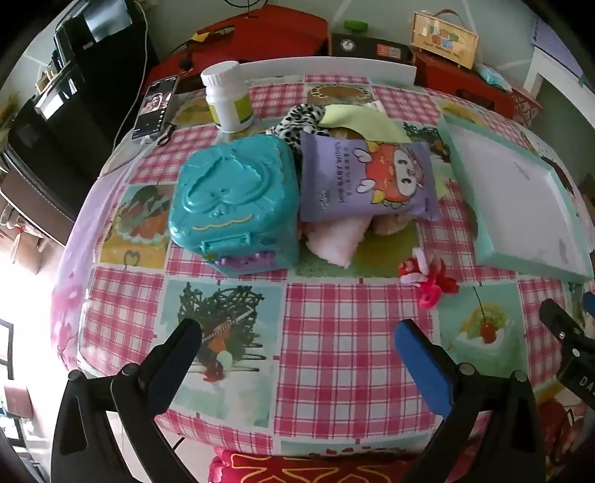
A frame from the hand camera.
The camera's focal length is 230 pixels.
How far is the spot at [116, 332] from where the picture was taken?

About 176 mm.

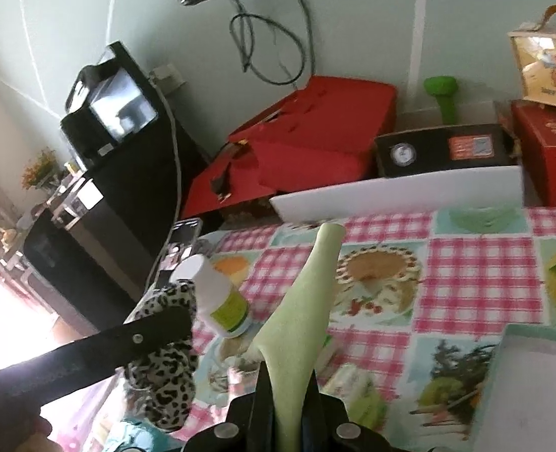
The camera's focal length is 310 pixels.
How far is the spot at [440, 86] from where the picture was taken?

About 502 mm.

